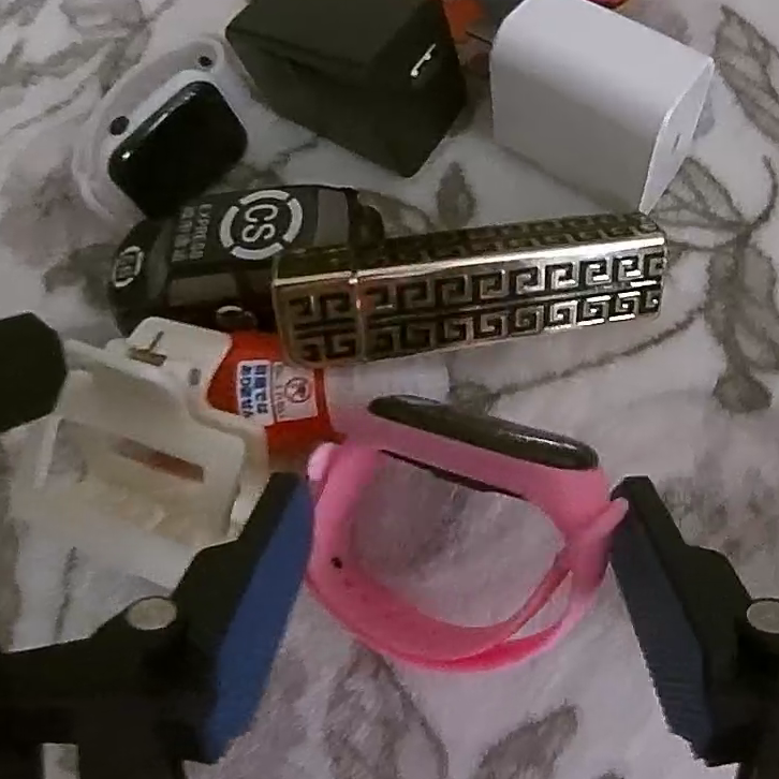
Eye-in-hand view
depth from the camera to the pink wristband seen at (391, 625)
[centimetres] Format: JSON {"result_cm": 12.2}
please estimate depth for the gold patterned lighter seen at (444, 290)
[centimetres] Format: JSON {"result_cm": 12.5}
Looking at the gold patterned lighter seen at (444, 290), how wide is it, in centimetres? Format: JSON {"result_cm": 2.2}
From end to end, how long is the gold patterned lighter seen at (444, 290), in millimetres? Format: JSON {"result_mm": 79}
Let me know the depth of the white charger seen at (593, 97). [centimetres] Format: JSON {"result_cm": 12.6}
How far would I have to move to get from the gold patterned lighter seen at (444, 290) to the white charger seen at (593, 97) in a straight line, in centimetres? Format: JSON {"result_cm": 4.9}
